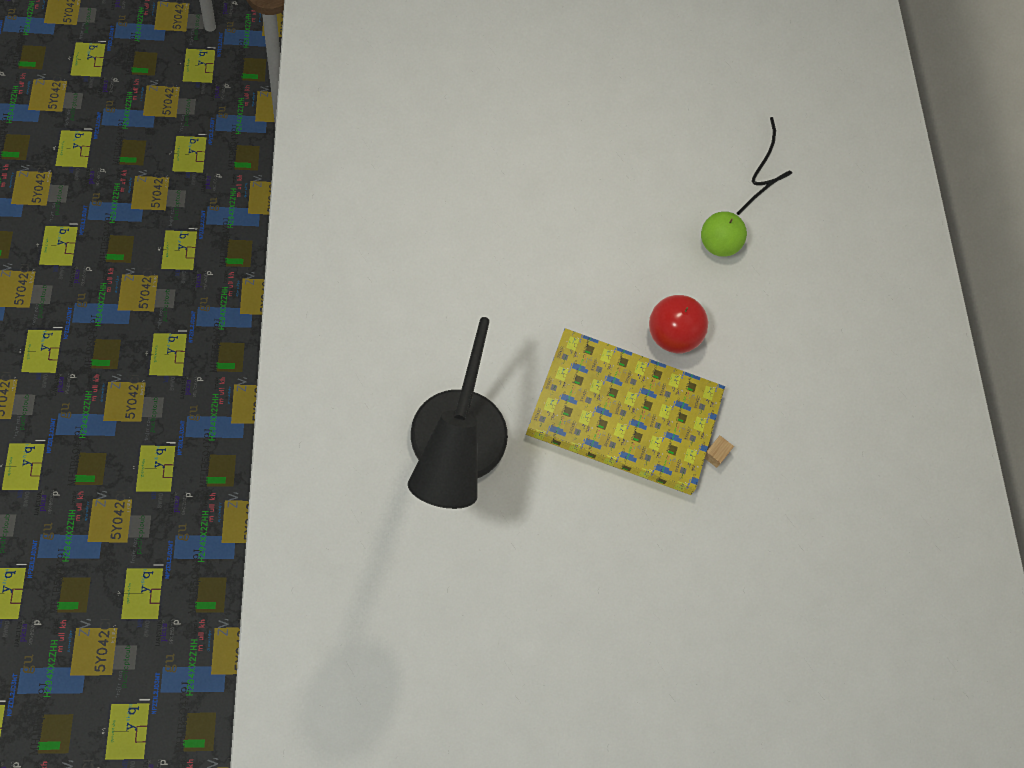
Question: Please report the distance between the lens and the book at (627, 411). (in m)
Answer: 1.56

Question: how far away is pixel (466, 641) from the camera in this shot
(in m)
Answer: 1.42

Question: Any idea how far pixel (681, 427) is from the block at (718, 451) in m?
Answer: 0.06

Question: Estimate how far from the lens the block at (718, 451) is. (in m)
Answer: 1.55

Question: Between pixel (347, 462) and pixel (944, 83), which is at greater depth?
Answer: pixel (944, 83)

